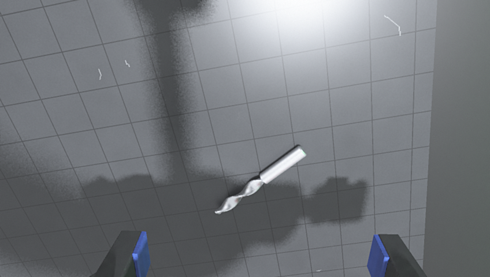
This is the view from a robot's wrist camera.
How far am I from the spot at <267, 226>, measured at the fingertips? Round it. Reply in plain English.
The gap is 0.08m.
Up or down relative to the camera picture to get the arm pointing at the spot at <237, 31>? Reply in plain English.
I'd say up.
How far left or right should I steer the arm to line up with the spot at <237, 31>? Round it. Reply in plain English.
0.01m left, roughly.
How far forward until the jaws are level with the drill bit? Round it. Reply in plain English.
Around 0.06m to go.
Determine whether the spot at <263, 246> is within 0.17m of the end-effector fingertips. (Y/N)
Y.
From the fingertips, how far forward (along the gripper axis) is the spot at <237, 31>? Round it. Reply in plain English.
Close to 0.07m.
